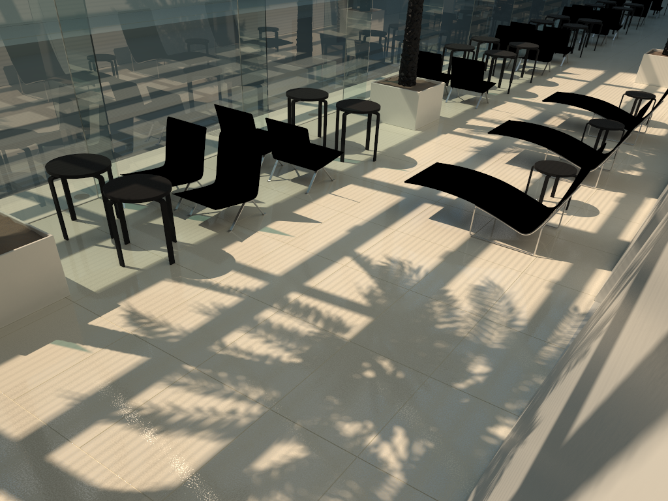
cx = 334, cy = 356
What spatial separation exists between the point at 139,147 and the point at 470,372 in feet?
18.1

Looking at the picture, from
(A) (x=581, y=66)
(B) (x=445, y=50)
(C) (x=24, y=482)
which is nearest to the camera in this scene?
(C) (x=24, y=482)

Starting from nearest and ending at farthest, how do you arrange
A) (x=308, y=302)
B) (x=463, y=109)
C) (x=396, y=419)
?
(x=396, y=419) → (x=308, y=302) → (x=463, y=109)

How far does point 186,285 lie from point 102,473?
8.12 feet

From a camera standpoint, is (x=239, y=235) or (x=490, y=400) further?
(x=239, y=235)

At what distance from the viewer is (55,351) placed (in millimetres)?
4916

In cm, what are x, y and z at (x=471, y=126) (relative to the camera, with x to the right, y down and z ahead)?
(259, -431, 1066)

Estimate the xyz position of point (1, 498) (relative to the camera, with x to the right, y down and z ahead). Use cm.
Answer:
(-217, 93, 371)

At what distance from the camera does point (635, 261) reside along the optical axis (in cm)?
322

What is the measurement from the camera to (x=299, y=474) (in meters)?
3.97

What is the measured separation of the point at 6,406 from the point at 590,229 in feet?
22.4

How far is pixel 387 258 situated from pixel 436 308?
108 cm

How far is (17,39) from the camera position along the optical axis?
5.91 m

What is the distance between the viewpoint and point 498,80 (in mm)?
13707

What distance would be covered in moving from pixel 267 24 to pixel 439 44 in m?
6.26

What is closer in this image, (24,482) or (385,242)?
(24,482)

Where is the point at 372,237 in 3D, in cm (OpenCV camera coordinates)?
(46, -144, 689)

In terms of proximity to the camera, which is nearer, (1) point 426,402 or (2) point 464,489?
(2) point 464,489

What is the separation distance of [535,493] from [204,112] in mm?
8453

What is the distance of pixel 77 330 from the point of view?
5165mm

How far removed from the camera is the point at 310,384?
4.72 m

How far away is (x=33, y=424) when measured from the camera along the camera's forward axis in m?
4.23

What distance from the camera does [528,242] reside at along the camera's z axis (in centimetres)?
694
